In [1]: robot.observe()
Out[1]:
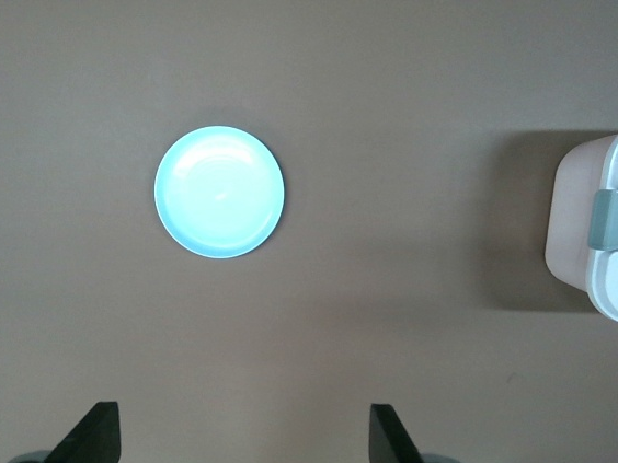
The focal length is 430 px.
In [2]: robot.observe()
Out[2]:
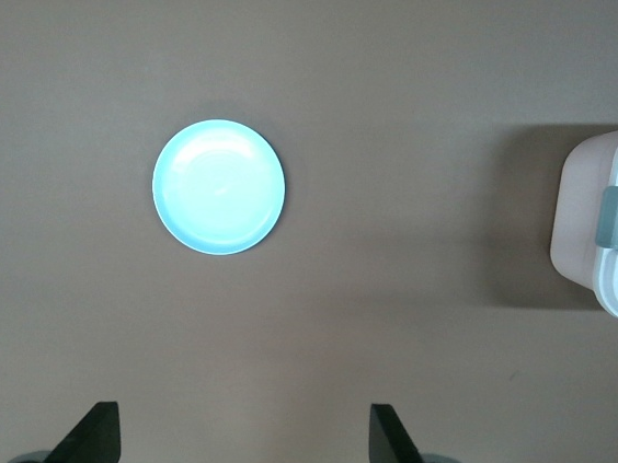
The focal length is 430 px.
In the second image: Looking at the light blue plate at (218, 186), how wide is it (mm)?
186 millimeters
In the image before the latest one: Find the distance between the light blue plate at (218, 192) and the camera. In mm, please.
612 millimeters
